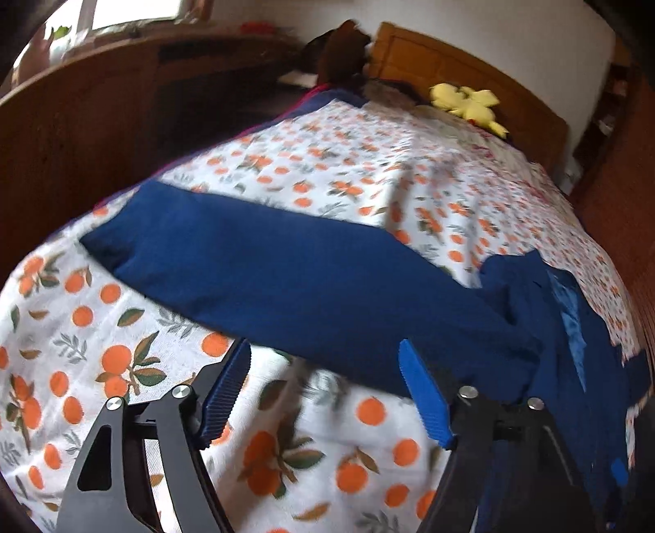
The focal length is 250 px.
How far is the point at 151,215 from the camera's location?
0.720 feet

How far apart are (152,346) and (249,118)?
0.858 meters

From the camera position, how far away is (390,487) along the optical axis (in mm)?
125

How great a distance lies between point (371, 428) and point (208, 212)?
0.249 m

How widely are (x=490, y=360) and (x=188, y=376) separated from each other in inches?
9.34

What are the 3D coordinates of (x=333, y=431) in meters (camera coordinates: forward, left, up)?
(0.145, -0.005, -0.103)

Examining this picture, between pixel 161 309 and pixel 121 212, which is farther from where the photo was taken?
pixel 121 212

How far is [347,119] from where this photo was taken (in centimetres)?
63.0

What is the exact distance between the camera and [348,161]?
419 mm

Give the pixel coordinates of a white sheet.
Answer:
(102, 311)

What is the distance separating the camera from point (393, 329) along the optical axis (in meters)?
0.185

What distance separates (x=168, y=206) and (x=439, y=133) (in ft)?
3.433

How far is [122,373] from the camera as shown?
5.20 inches

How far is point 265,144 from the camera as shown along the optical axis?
40.1cm

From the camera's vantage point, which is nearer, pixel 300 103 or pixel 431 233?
pixel 431 233

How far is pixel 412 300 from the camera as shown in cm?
20.0

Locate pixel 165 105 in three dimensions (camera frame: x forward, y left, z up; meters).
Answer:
(0.589, 0.560, 0.591)

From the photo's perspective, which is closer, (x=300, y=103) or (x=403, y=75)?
(x=300, y=103)
